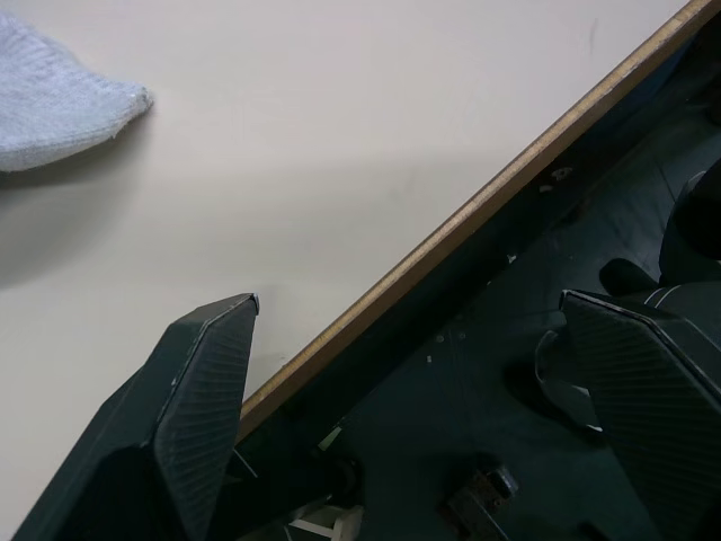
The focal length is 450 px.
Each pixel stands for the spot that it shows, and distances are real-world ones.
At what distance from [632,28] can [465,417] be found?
74.7cm

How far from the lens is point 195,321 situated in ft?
0.245

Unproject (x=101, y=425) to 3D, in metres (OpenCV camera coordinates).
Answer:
(-0.034, 0.021, 0.058)

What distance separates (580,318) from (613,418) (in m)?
0.022

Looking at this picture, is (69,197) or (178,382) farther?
(69,197)

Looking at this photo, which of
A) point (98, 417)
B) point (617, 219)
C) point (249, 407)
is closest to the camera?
point (98, 417)

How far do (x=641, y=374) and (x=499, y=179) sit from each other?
6.4 centimetres

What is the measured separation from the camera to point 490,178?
0.399ft

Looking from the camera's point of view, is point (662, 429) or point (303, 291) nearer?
point (662, 429)

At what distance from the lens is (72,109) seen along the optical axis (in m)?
0.139

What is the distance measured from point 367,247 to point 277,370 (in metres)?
0.039

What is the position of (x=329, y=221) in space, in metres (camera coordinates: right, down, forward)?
(-0.009, -0.013, 0.123)

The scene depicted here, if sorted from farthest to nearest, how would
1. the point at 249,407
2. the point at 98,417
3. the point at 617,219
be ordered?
the point at 617,219
the point at 249,407
the point at 98,417

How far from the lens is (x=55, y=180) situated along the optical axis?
14.5cm

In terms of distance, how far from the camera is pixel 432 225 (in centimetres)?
11.8

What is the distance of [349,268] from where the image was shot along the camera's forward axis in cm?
11.6

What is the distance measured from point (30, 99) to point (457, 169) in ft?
0.465

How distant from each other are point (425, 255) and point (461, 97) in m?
0.054

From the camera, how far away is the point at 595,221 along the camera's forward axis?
85.5cm

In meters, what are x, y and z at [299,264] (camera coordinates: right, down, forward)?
(-0.017, -0.001, 0.119)

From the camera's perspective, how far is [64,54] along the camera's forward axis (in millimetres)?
157

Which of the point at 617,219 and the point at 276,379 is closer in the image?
the point at 276,379

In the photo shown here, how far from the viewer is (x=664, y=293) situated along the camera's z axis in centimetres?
35.1
